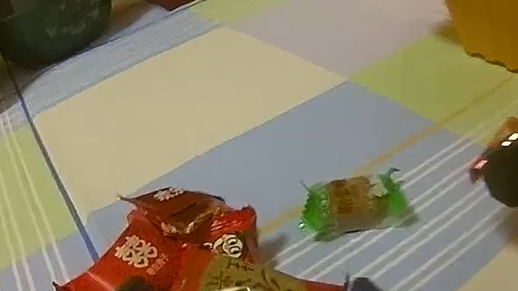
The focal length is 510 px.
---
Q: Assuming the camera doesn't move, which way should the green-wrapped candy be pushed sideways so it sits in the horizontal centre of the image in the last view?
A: left
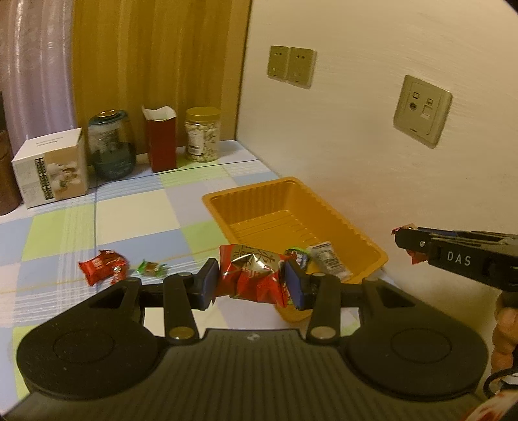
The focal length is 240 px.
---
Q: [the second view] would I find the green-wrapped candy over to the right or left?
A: left
